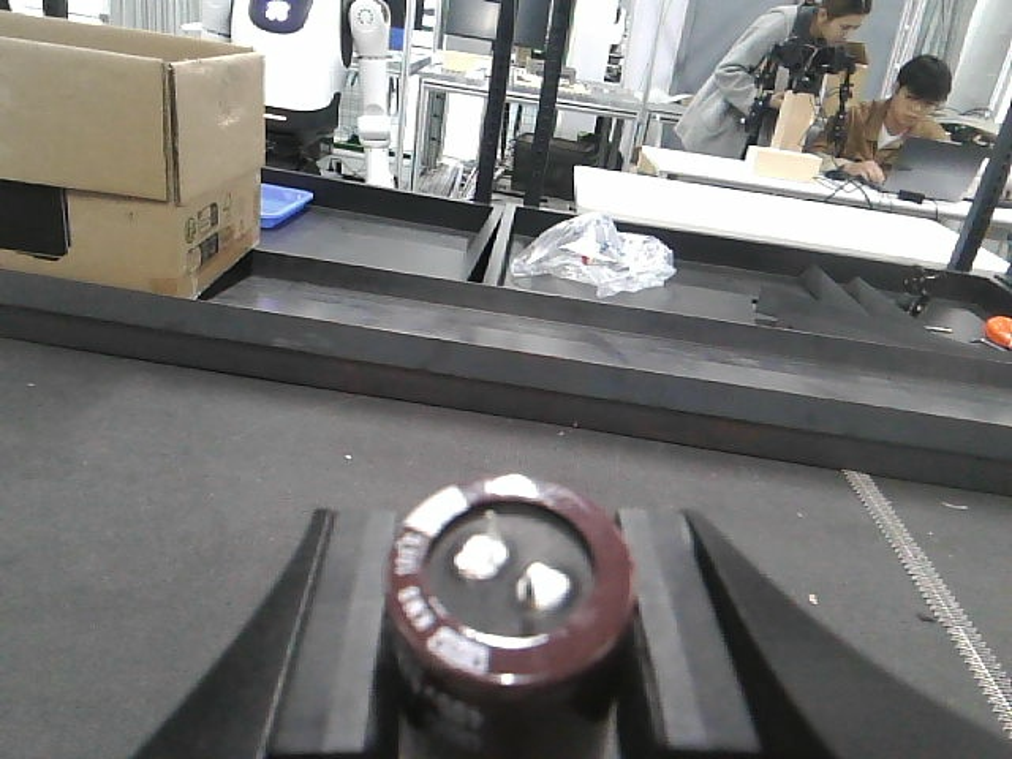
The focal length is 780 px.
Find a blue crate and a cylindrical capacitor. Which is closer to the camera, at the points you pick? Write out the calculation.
Blue crate: at (279, 201), depth ≈ 159.8 cm
Cylindrical capacitor: at (511, 600), depth ≈ 8.8 cm
Compare the depths: 8.8 < 159.8
Closer: cylindrical capacitor
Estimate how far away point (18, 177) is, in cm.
75.5
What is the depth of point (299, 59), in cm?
192.8
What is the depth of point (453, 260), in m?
1.474
